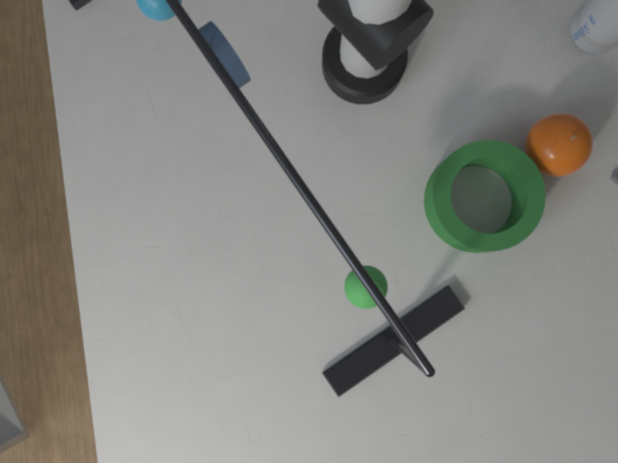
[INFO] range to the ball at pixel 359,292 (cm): 46.2
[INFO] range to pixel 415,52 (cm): 62.6
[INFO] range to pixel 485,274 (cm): 60.8
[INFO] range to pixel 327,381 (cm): 59.1
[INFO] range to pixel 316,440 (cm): 59.7
